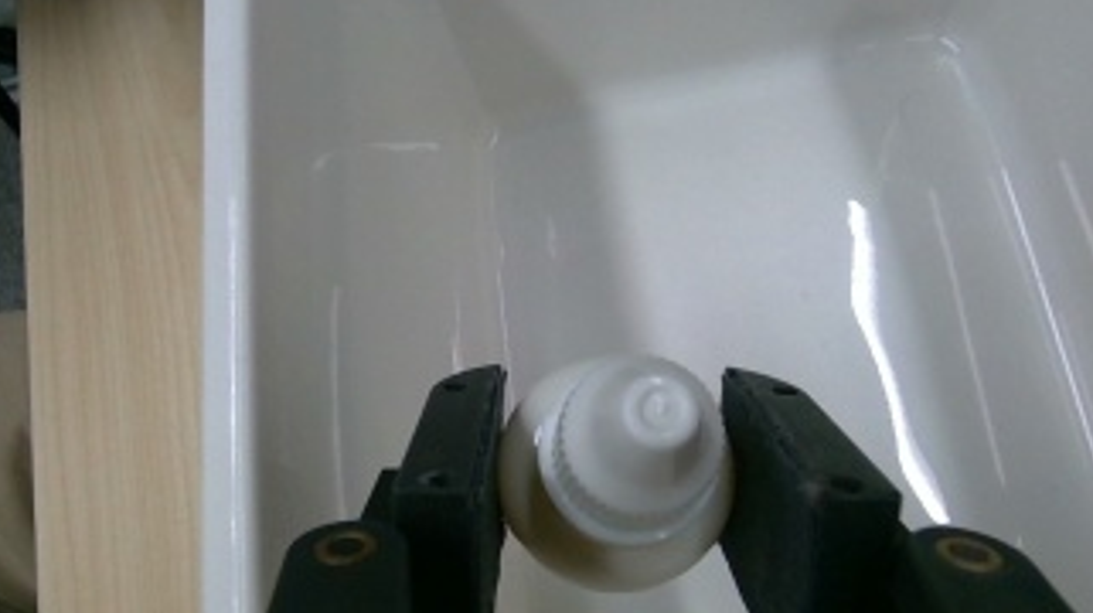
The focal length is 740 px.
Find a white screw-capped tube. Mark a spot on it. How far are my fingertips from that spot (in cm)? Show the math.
Where the fingertips would meet: at (595, 414), depth ≈ 11.2 cm
White screw-capped tube: at (618, 464), depth ≈ 8.3 cm
Ahead = object depth − fingertip depth = 8.3 − 11.2 = -2.9 cm
Right of the fingertips ≈ 0.0 cm
Down from the fingertips ≈ 0.4 cm
Distance = √(ahead² + right² + down²) = √((-2.9)² + 0.0² + 0.4²) = 2.9 cm
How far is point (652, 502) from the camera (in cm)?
8.4
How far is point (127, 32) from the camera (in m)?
0.283
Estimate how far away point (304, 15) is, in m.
0.127
